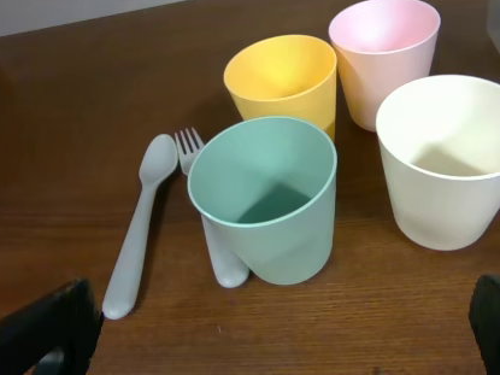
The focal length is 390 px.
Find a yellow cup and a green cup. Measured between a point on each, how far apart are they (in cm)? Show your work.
Yellow cup: pixel (281, 71), depth: about 29.9 cm
Green cup: pixel (262, 175), depth: about 25.1 cm
Difference across the image: about 7.8 cm
Depth difference = 29.9 - 25.1 = 4.8 cm
Distance = sqrt(difference across the image^2 + depth difference^2) = sqrt(7.8^2 + 4.8^2) = 9.2 cm
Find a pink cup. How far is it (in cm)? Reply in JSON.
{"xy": [382, 30], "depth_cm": 31.0}
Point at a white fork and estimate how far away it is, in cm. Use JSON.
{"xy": [230, 268], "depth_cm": 25.2}
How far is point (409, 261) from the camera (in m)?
0.24
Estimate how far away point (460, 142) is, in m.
0.24
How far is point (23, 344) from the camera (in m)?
0.07
